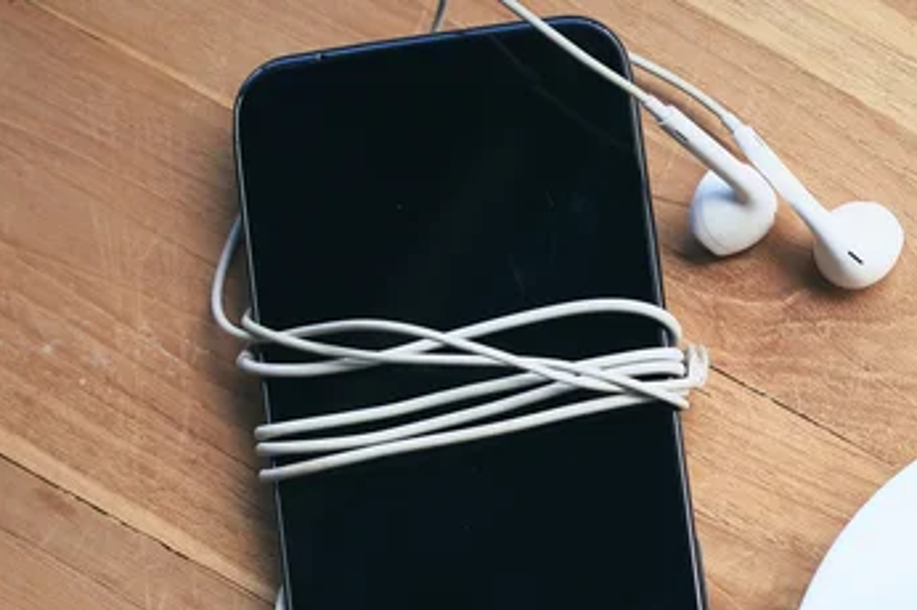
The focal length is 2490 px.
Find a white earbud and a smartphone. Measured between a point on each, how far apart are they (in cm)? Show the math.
White earbud: pixel (833, 229), depth ≈ 47.7 cm
Smartphone: pixel (499, 537), depth ≈ 47.7 cm
Difference in the image plane ≈ 8.7 cm
Depth difference = 47.7 − 47.7 = 0.0 cm
Total distance = √(difference in the image plane² + depth difference²) = √(8.7² + 0.0²) = 8.7 cm
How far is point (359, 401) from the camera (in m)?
0.481
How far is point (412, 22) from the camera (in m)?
0.501
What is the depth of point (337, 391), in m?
0.482
